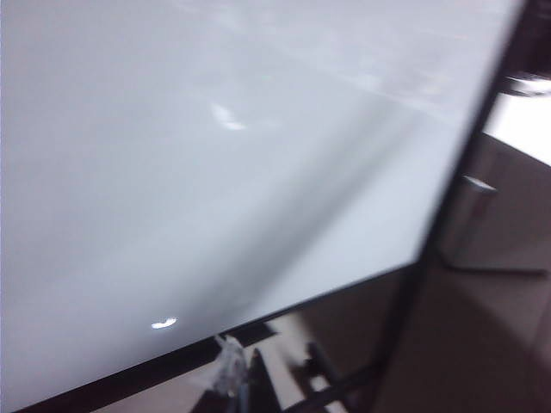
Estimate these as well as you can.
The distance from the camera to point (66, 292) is 40.0 centimetres.
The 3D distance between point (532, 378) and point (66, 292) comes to 146.4 centimetres.
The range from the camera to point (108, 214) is 37.8 centimetres.
